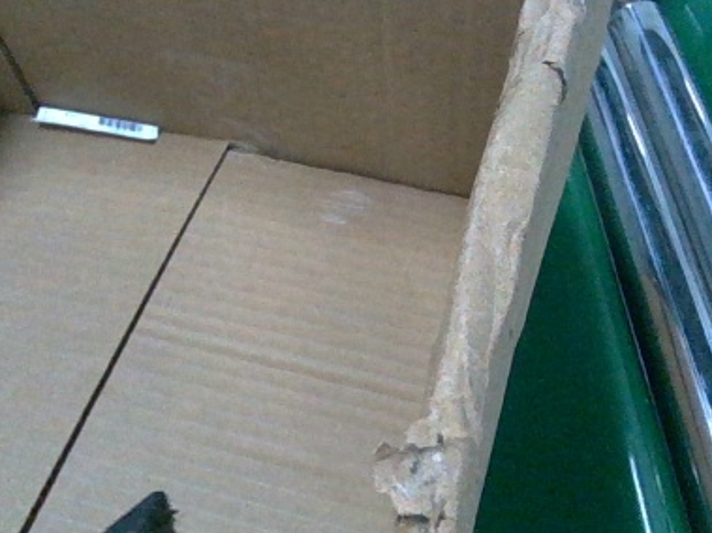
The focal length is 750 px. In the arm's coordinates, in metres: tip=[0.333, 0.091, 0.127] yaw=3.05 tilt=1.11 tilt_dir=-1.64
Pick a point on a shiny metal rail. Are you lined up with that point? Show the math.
Shiny metal rail: at (696, 316)
Spot straight below the gripper: (455, 521)
Offset right in the image ~ 0.117 m
Offset up in the image ~ 0.160 m
Image right, in the arm's axes = (cos(yaw), sin(yaw)) = (cos(3.05), sin(3.05)) = (-0.996, 0.091)
Image up, in the arm's axes = (-sin(yaw), cos(yaw)) = (-0.091, -0.996)
Move = offset right * image right + offset up * image up = 0.117 * (-0.996, 0.091) + 0.160 * (-0.091, -0.996) = (-0.131, -0.149) m
Target = tip + move = (0.333, 0.091) + (-0.131, -0.149) = (0.202, -0.058) m
Distance to move = sqrt((-0.131)**2 + (-0.149)**2) = 0.198 m
Lined up (within 0.02 m)? 0.198 >= 0.02, so no
